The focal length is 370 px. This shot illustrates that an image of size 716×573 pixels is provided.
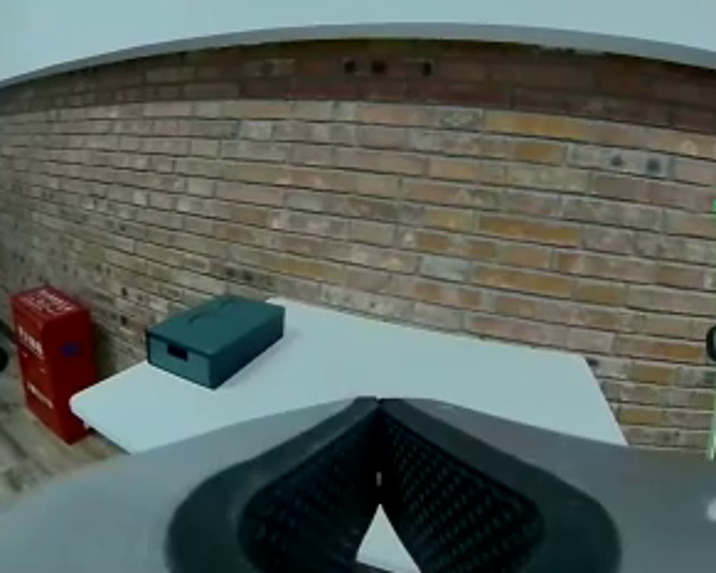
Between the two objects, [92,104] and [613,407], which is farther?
[92,104]

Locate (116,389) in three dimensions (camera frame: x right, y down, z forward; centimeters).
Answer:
(-37.8, 17.4, 53.4)

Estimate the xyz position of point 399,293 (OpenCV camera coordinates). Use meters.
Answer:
(0.101, 0.019, 0.904)

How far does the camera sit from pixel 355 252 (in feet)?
3.005

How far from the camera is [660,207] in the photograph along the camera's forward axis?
66.1cm

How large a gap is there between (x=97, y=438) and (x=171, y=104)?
1344 mm

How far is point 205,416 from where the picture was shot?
1.699 feet

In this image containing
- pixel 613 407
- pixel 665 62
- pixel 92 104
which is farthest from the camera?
pixel 92 104

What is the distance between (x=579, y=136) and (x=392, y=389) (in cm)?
65.1

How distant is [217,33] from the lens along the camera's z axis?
0.751m

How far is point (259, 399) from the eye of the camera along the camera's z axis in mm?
577

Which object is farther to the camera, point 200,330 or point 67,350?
point 67,350

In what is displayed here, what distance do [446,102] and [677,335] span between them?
77.2cm

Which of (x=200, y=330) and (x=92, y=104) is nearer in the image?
(x=200, y=330)

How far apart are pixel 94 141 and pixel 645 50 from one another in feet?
5.598

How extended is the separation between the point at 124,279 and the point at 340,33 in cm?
112.5

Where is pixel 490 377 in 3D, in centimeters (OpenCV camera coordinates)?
(25.7, 18.3, 70.5)

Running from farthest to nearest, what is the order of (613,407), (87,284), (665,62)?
(87,284)
(613,407)
(665,62)

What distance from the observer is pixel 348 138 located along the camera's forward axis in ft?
2.803

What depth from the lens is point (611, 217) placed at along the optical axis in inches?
27.70

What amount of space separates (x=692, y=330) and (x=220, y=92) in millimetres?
1382

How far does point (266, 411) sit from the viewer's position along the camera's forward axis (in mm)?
549

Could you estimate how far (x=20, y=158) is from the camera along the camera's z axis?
1402mm
